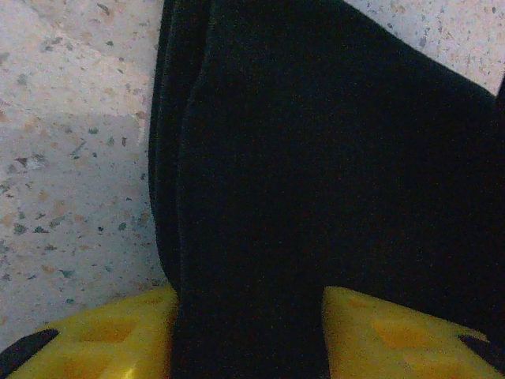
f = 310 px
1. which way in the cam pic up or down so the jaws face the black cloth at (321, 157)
Up.
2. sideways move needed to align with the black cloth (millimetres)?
23 millimetres to the right.
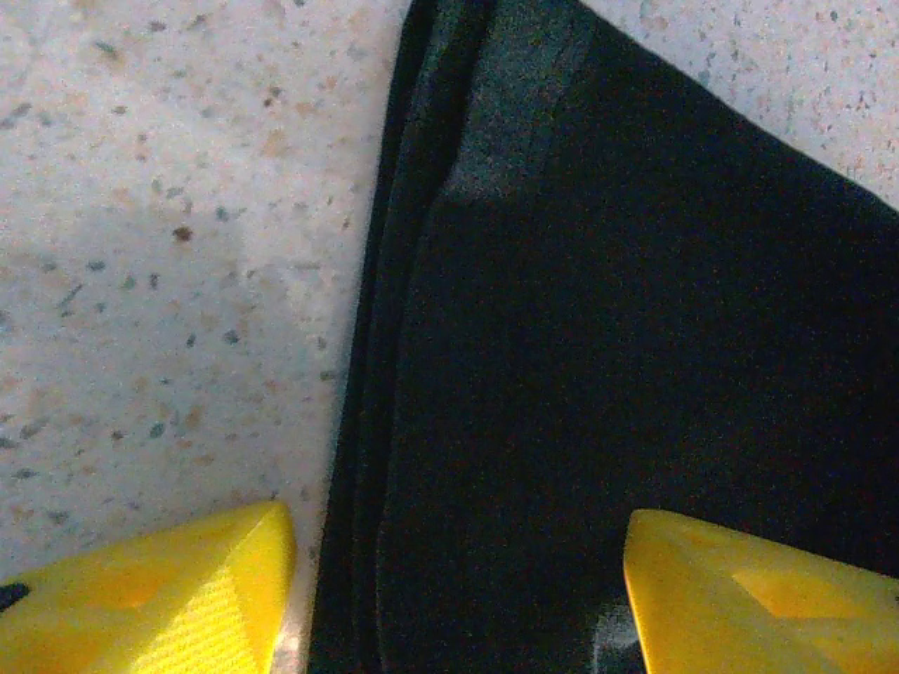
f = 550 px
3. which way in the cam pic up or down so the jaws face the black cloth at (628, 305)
Up.
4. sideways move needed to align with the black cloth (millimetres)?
37 millimetres to the right.
